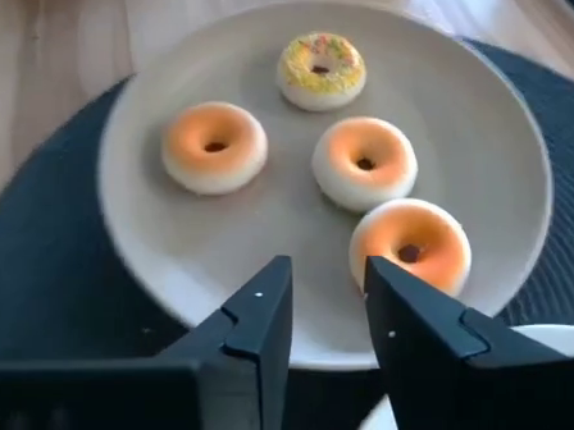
Prompt: If someone at the camera is told to take the rightmost of the two, which do they pick, the white-iced donut at pixel (x=215, y=142) or the white donut at pixel (x=320, y=67)?
Response: The white donut

Prompt: Of the white-iced donut at pixel (x=215, y=142) or the white donut at pixel (x=320, y=67), which one would someone be wrong to call the one on the right in this photo?
Response: The white-iced donut

